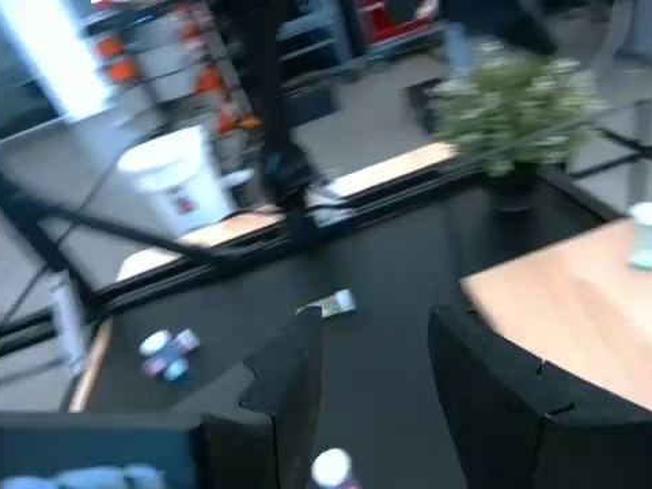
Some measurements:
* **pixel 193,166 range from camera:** 2.3 m
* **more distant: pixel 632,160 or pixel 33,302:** pixel 33,302
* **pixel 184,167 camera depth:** 2.3 m
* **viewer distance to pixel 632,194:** 1.8 m
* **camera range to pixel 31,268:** 2.9 m
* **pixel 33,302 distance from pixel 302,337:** 3.1 m
